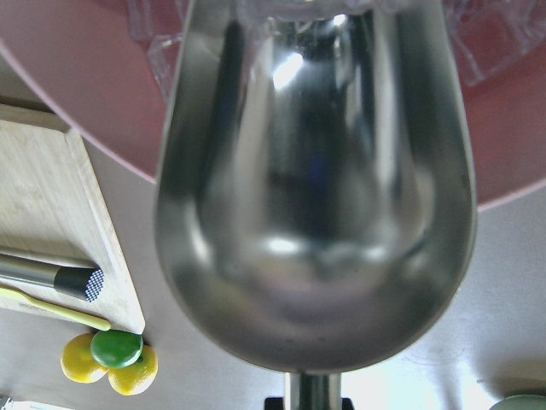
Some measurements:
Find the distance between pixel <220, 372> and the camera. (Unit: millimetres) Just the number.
615
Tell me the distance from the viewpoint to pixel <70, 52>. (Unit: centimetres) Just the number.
14.2
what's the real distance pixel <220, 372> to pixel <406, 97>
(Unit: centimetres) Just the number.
59.3
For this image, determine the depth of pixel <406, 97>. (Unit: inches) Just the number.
4.6
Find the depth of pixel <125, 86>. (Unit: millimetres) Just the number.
160
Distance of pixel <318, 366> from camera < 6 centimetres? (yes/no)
no
